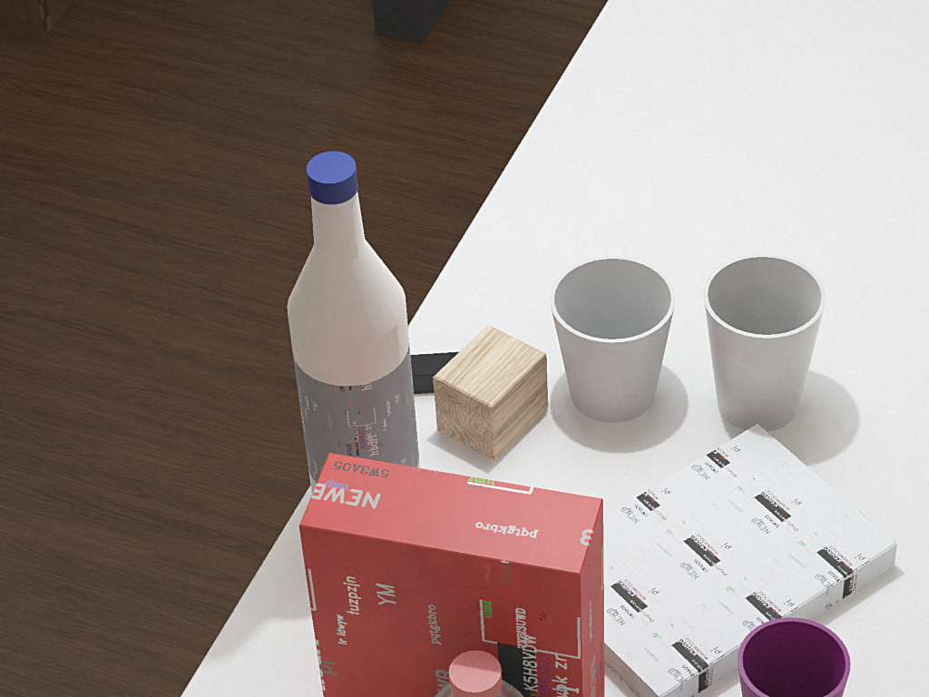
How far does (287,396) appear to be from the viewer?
289.8cm

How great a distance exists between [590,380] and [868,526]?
0.718 ft

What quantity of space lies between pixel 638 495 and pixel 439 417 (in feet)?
0.53

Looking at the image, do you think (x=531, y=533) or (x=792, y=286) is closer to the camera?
(x=531, y=533)

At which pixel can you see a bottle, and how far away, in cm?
[349, 334], 151.4 cm

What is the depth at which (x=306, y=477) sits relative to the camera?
2802mm

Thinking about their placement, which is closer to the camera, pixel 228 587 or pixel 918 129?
pixel 918 129

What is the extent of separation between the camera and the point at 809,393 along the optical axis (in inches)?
67.94

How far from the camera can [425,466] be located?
1693 millimetres

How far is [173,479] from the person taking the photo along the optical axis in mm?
2810

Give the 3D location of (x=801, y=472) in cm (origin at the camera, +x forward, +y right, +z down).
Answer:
(164.2, 22.9, 8.4)

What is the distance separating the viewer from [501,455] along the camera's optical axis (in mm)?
1697

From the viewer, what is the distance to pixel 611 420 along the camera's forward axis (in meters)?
1.71

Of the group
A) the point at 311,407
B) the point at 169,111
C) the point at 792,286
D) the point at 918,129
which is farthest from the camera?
the point at 169,111

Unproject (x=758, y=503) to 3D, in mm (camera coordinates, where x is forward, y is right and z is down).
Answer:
(1624, 198, 104)

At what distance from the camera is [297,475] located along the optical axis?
2806mm

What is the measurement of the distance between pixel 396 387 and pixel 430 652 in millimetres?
196

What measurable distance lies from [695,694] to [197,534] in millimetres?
1290
